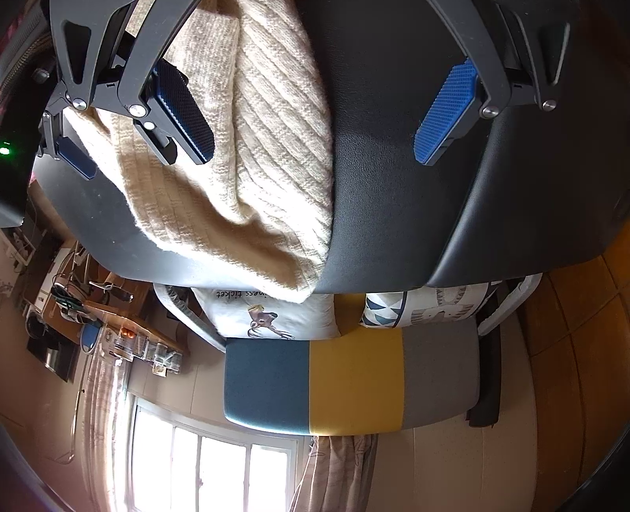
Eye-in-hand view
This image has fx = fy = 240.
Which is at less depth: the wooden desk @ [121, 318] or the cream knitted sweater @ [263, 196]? cream knitted sweater
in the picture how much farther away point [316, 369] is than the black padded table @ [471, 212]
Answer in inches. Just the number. 21.4
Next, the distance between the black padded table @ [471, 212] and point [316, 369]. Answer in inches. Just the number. 32.4
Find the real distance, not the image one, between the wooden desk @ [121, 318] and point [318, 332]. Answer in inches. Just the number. 36.3
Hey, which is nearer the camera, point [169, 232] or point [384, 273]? point [169, 232]
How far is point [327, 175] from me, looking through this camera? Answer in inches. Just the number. 10.7
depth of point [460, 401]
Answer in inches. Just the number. 28.7
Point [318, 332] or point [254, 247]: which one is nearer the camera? point [254, 247]
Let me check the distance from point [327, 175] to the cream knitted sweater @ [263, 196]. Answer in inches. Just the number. 3.2
